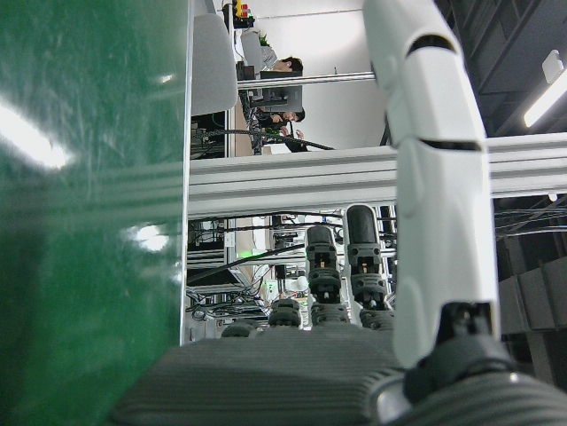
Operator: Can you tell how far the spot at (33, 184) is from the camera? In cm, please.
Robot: approximately 14.9 cm
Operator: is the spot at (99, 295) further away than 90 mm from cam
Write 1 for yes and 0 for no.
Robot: 1
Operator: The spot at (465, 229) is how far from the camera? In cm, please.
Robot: approximately 8.6 cm
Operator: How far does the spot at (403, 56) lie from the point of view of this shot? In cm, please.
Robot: approximately 10.2 cm
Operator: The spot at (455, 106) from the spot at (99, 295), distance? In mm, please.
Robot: approximately 172 mm
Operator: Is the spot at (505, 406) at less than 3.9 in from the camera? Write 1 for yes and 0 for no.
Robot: 1
